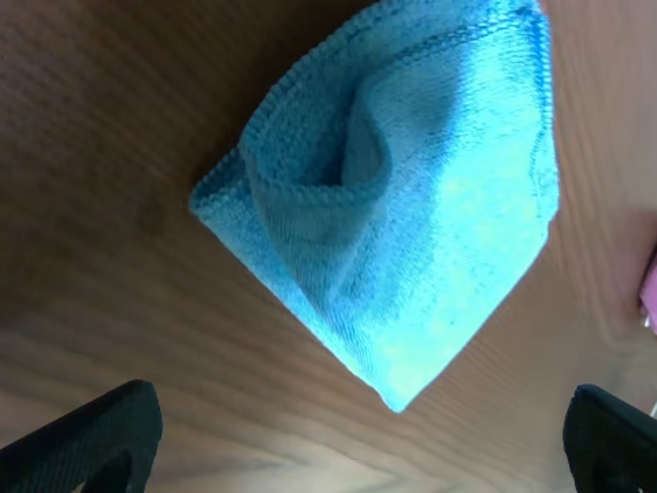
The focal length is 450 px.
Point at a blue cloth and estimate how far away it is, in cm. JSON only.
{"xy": [377, 199], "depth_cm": 11.8}
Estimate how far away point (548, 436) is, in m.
0.449
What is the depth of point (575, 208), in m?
0.320
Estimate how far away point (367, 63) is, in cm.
13.3
